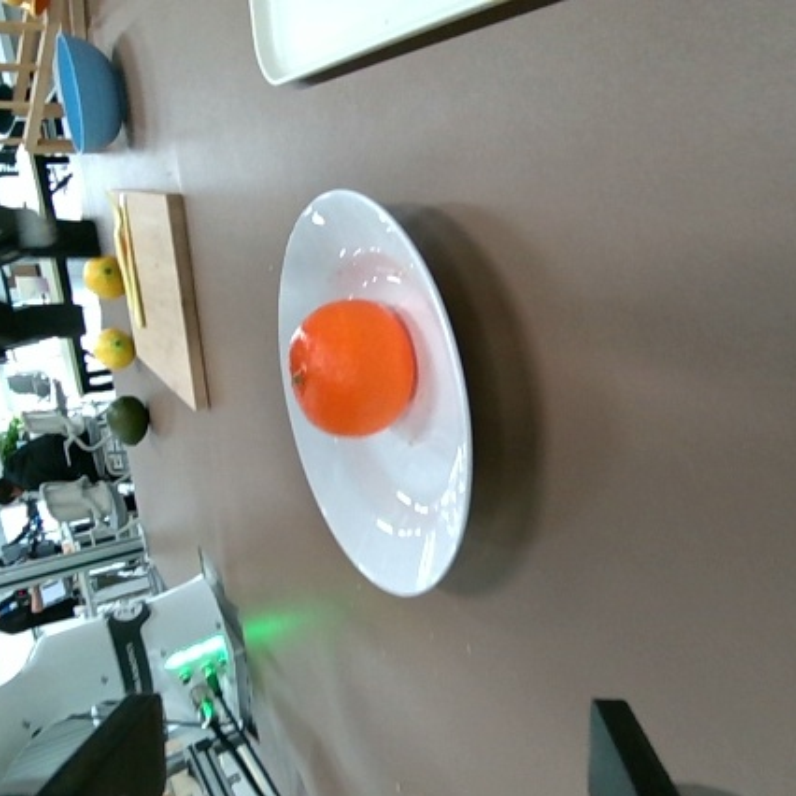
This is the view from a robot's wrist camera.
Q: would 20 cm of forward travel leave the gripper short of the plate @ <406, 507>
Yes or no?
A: yes
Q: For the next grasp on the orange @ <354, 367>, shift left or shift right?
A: left
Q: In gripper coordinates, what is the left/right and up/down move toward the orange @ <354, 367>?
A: left 0.026 m, up 0.078 m
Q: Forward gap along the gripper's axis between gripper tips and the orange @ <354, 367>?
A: 0.215 m
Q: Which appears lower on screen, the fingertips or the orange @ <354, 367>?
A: the fingertips
